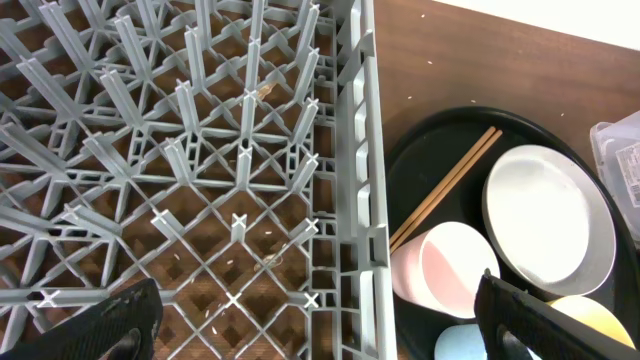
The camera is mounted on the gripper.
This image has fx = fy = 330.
Could a small leftward step, from the camera's view, help line the gripper up with the cup?
A. yes B. no
B.

Suppose the cup gets nudged to the right in the picture; would it end up more centred?
A. no B. yes
A.

